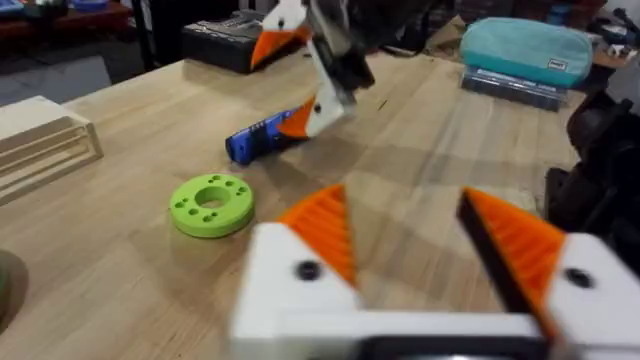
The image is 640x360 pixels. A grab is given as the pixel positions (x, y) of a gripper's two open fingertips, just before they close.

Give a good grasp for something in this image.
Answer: [[210, 206], [249, 240]]

